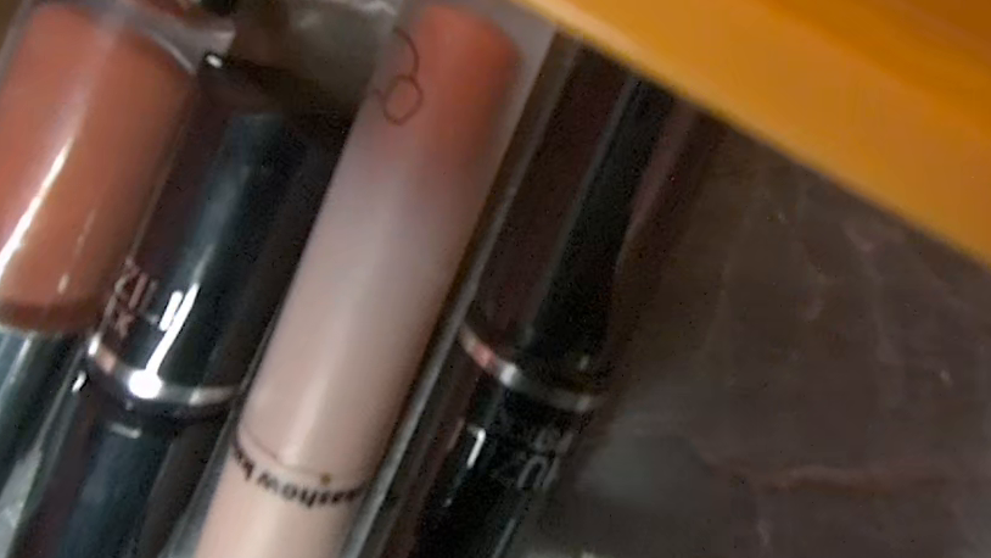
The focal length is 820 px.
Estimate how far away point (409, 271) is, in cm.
10.2
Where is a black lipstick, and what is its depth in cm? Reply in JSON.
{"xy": [194, 302], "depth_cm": 10.3}
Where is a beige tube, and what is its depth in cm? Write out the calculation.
Location: (430, 134)
Edges: (279, 317), (414, 370)
Span in the image = √((414 - 279)² + (370 - 317)²) = 145 px
Physical span ≈ 1.8 cm
Depth = focal length × physical span / span in the image = 820 × 1.8 / 145 = 10.2 cm
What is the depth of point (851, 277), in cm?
11.0
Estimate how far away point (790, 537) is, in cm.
11.6
